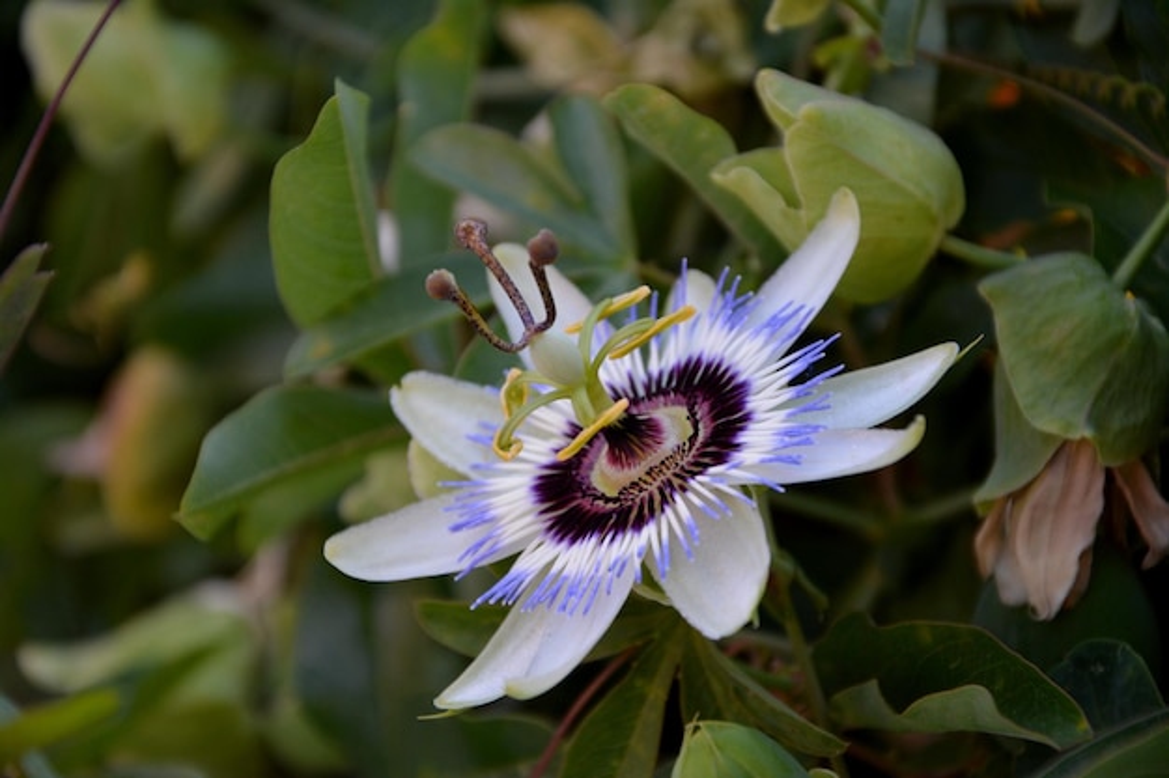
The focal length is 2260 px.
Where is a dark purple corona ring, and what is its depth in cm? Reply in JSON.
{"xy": [645, 452], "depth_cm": 31.0}
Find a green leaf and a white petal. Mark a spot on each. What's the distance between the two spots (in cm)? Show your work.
Green leaf: pixel (942, 683), depth ≈ 30.1 cm
White petal: pixel (535, 652), depth ≈ 29.1 cm
Gap in the image plane ≈ 5.4 cm
Depth gap = 30.1 − 29.1 = 1.0 cm
Straight-line distance = √(gap in the image plane² + depth gap²) = √(5.4² + 1.0²) = 5.5 cm
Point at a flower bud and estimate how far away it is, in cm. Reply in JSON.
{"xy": [859, 165], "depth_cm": 30.2}
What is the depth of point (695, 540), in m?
0.287
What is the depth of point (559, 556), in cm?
30.1
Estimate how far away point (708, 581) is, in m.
0.284
